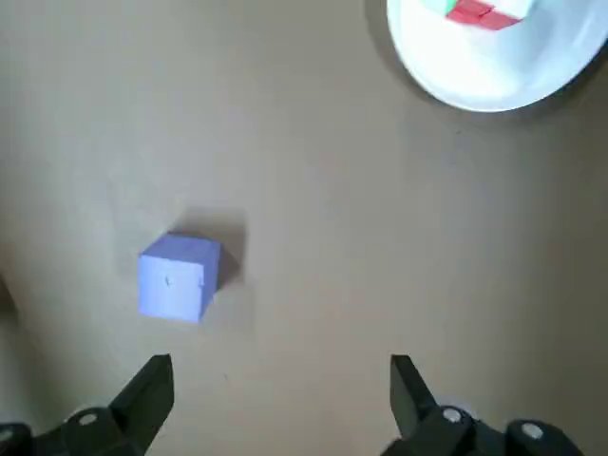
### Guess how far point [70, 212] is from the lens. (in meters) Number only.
0.372

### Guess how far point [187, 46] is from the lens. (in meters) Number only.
0.324

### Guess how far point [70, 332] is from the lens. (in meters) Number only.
0.412

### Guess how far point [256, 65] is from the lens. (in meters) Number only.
0.327

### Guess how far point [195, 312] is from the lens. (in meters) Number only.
0.334

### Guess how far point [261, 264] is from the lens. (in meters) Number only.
0.382

